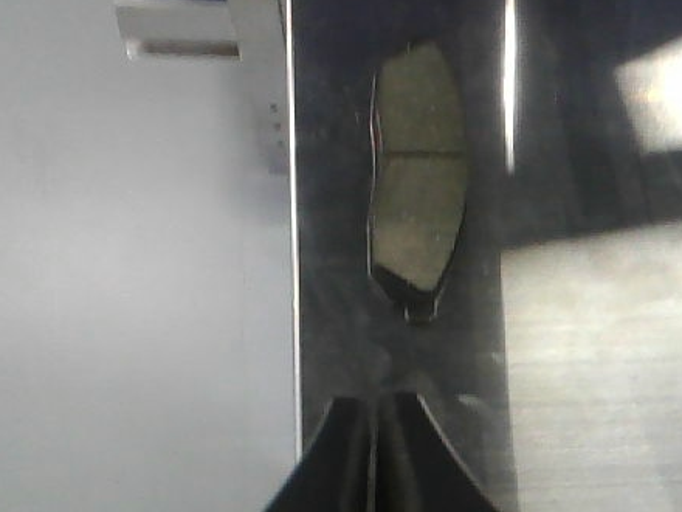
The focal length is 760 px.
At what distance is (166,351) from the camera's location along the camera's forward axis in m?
1.072

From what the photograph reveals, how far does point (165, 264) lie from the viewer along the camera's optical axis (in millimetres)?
1099

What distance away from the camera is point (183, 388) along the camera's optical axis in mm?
1057

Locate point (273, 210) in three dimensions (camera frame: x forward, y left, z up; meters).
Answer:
(1.079, 0.095, 0.064)

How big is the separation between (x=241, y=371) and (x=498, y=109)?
801 mm

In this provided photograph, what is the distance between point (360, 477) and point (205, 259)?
1.017 m

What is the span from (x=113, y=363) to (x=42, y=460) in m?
0.153

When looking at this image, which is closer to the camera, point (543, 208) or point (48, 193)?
point (543, 208)

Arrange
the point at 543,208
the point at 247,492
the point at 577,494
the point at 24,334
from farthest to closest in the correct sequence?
the point at 24,334 > the point at 247,492 > the point at 543,208 > the point at 577,494

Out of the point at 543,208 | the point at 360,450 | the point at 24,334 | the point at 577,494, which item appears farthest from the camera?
the point at 24,334

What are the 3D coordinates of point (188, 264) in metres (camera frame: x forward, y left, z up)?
(1.093, 0.216, -0.013)

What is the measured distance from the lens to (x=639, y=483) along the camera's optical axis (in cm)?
25.5

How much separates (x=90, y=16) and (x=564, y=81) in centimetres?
107.1

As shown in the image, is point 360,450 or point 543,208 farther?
point 543,208

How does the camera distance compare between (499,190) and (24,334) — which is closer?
(499,190)

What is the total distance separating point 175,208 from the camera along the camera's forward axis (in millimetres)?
1114

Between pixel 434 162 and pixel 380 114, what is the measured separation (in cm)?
2.9

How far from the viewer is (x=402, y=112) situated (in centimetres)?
28.7

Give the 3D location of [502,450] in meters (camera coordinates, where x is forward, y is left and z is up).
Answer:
(0.257, -0.055, -0.066)

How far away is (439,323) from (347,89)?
0.331 ft

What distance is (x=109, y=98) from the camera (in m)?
1.190

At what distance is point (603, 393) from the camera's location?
10.35 inches

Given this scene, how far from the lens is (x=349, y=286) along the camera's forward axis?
0.275m
